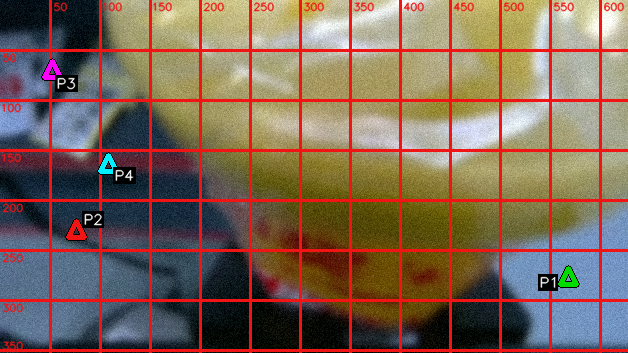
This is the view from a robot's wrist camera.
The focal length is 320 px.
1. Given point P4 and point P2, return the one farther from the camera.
point P2
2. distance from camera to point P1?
around 967 mm
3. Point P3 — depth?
around 681 mm
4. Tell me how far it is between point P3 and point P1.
around 1445 mm
